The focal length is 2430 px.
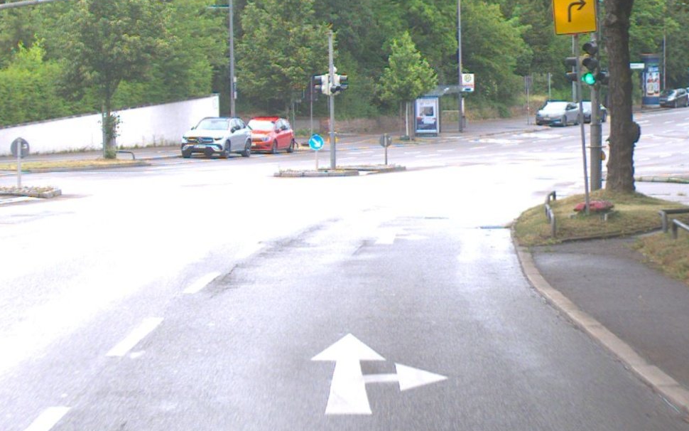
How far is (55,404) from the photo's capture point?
13525mm

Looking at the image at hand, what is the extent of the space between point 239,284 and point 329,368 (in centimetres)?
881

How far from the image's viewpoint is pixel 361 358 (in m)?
16.4

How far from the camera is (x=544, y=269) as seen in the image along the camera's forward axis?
26554 millimetres

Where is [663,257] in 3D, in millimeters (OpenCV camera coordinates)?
(3641, 468, 27750)

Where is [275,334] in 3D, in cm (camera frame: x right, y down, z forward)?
(-51, 89, 1824)

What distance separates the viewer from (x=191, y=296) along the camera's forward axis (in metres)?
22.4

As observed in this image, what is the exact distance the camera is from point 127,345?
17423 millimetres

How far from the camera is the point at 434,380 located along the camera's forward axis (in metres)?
15.1

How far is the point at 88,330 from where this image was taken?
18652mm

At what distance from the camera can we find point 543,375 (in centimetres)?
1545

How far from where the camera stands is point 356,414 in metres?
13.3

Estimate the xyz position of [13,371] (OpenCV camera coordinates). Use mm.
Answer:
(-2109, 986, 15549)
